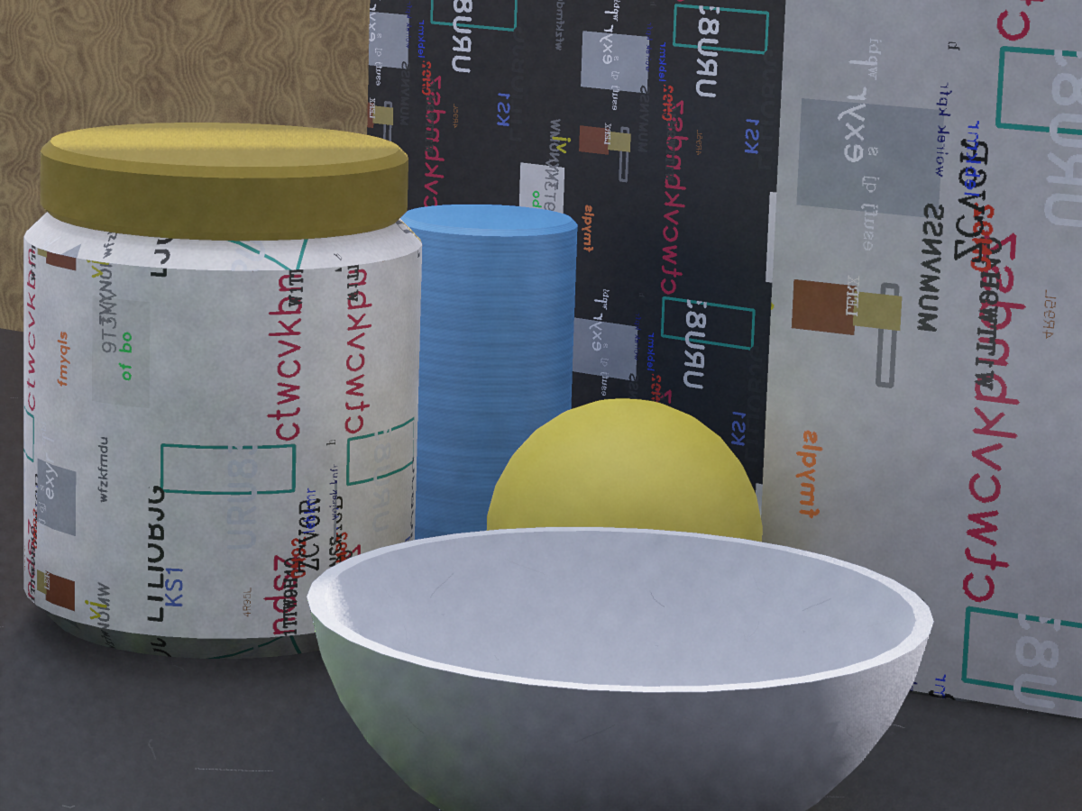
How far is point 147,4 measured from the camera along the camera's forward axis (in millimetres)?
1268

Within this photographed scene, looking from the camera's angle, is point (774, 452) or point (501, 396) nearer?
point (774, 452)

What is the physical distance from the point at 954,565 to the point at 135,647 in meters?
0.17

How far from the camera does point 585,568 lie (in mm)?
620

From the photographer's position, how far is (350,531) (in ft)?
2.20

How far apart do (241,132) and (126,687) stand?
0.13m

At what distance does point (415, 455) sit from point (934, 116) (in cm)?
13.5

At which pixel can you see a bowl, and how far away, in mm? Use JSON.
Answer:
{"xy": [617, 637], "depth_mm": 617}

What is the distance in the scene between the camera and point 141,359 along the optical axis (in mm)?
652

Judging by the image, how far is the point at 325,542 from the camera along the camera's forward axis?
666mm

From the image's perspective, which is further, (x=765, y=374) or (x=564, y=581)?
(x=765, y=374)

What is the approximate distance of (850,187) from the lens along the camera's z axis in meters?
0.65

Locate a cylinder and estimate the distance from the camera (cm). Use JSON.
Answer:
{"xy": [487, 350], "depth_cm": 73.6}

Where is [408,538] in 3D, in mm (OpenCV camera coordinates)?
(-28, 28, 691)

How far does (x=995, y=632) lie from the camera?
2.133 ft

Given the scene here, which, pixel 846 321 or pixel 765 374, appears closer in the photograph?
pixel 846 321

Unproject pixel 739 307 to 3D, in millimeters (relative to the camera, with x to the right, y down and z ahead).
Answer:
(47, -23, 772)

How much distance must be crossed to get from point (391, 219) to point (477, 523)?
9.8 cm

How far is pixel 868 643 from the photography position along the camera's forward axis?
588 millimetres
